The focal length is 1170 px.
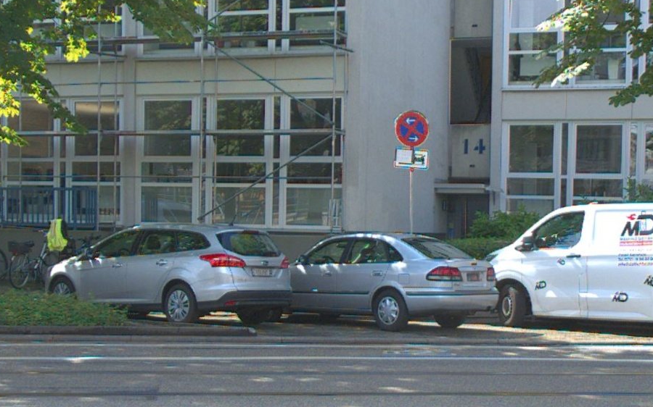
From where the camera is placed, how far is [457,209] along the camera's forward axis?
3296 cm

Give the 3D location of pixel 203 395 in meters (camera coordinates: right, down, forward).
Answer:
(-1.08, 1.62, 10.29)

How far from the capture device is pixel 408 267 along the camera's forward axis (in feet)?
57.0

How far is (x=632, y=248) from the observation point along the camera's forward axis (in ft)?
57.0

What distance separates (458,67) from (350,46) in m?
10.2

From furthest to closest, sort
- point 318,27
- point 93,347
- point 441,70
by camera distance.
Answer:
point 441,70, point 318,27, point 93,347

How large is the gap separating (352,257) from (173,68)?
34.6 ft

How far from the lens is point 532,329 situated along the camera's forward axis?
59.8 feet

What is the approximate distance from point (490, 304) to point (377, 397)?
7694 millimetres

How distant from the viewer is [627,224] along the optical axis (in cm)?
1756

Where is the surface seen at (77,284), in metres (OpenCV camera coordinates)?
(-3.94, 1.24, 18.67)

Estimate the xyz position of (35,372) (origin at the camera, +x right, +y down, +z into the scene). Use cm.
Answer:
(-290, 161, 1168)

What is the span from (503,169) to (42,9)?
14302 mm

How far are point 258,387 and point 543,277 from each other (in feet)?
28.6

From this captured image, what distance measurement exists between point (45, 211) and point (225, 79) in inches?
195

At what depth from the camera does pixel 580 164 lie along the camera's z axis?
119 ft

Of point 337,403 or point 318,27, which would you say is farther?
point 318,27

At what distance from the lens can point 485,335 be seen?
16989 millimetres

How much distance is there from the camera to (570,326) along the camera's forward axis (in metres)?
18.8

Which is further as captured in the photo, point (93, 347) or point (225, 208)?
point (225, 208)

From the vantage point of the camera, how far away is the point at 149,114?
28.1 m

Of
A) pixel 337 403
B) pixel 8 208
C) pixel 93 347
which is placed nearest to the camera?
pixel 337 403

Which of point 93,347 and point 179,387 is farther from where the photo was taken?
point 93,347
